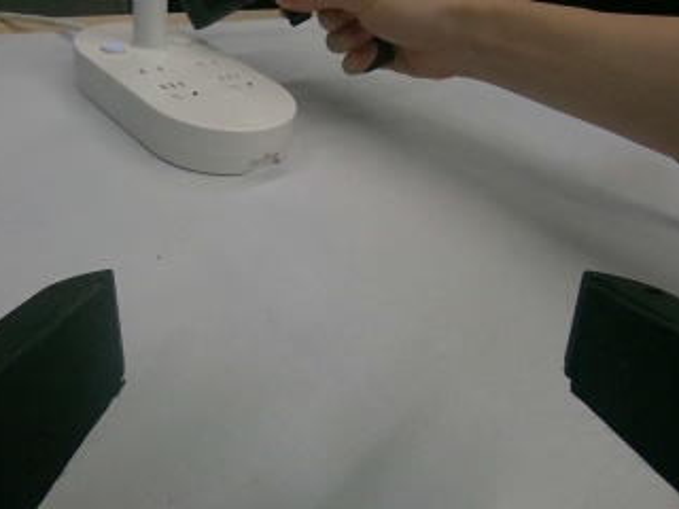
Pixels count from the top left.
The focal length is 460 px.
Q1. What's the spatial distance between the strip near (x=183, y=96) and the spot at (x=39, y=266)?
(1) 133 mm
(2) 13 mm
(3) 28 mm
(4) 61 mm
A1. 1

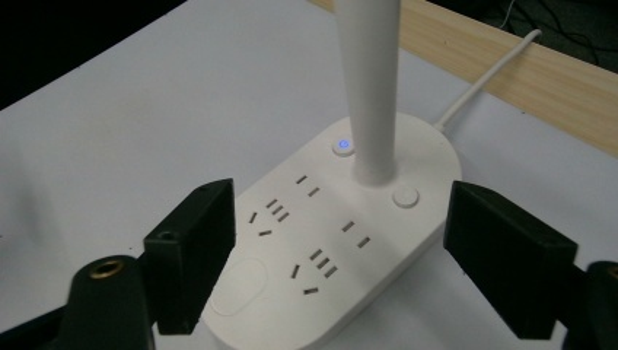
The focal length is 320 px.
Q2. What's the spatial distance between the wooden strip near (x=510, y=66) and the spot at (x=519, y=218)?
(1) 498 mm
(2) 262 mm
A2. 2

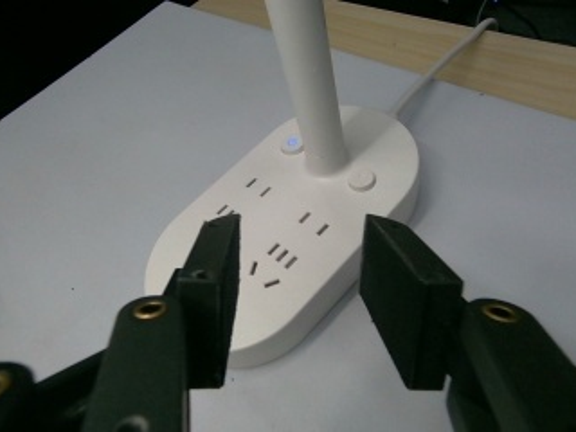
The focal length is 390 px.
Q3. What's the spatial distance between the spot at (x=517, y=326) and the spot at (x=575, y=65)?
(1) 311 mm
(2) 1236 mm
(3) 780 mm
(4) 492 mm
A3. 1

